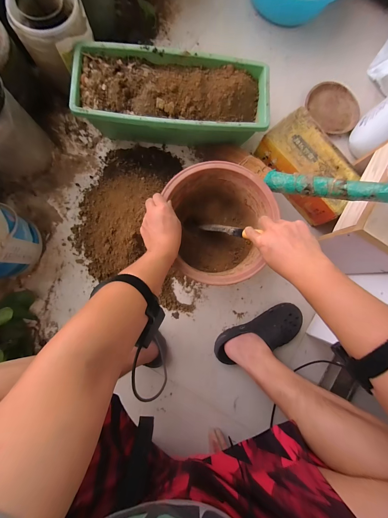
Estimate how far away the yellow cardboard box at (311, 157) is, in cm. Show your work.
Edges: (272, 127), (341, 213)
Physical span ≈ 32.8 cm
Span in pixels = sqrt((341 - 272)^2 + (213 - 127)^2) = 110 px
Focal length ≈ 210 px
Depth = focal length * physical span / span in pixels = 210 * 32.8 / 110 = 62.6 cm
